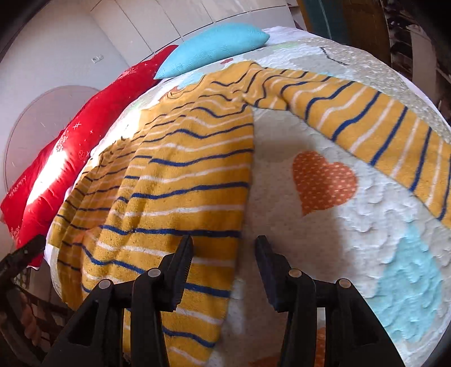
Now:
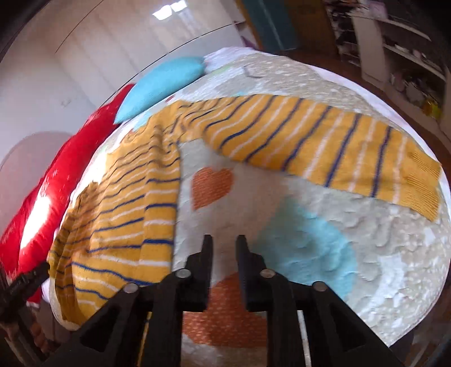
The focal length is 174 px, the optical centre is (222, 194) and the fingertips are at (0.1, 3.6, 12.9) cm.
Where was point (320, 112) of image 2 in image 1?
[424, 130]
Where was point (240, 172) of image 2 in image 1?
[364, 175]
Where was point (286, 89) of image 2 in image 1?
[382, 89]
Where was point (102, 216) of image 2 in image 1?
[129, 183]
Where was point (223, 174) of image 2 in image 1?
[341, 170]
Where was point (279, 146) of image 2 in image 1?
[401, 157]
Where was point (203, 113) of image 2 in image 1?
[297, 83]
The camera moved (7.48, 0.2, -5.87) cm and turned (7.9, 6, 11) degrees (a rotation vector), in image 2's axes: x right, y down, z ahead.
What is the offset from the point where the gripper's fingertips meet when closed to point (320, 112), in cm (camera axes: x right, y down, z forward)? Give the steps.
Match in image 1: (424, 130)
Lens distortion: too large to triangulate
Estimated depth ≈ 17.1 cm
Right of the camera ≈ 12.0 cm
Down from the camera ≈ -10.1 cm
From the fingertips = (right, down, depth) - fingertips = (12.0, -10.1, 17.1) - (0.1, 3.6, 12.9) = (11.9, -13.7, 4.2) cm
If I closed now, would that point be between the fingertips? no
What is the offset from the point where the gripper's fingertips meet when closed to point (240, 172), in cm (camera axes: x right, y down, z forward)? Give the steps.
Match in image 1: (364, 175)
Lens distortion: too large to triangulate
Estimated depth ≈ 17.2 cm
Right of the camera = (x - centre x) · depth / focal length = (240 - 222) · 17.2 / 174 = 1.8 cm
Down from the camera = (y - centre y) · depth / focal length = (172 - 194) · 17.2 / 174 = -2.2 cm
From the fingertips = (right, down, depth) - fingertips = (1.8, -2.2, 17.2) - (0.1, 3.6, 12.9) = (1.7, -5.8, 4.3) cm
If I closed now, would that point be between the fingertips? no
